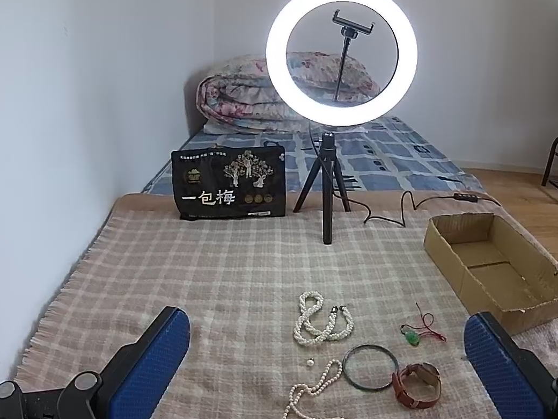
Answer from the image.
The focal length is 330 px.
Held up at the same distance, which would hide a smaller area of the wall behind it, the brown watch or the black snack bag near [217, 182]?
(A) the black snack bag
(B) the brown watch
B
If the brown watch were slid sideways to the nearer side edge of the photo, which edge would it reach, right or left?
(A) left
(B) right
B
Is this statement true or false: the brown watch is smaller than the black snack bag near [217, 182] in real life?
(A) true
(B) false
A
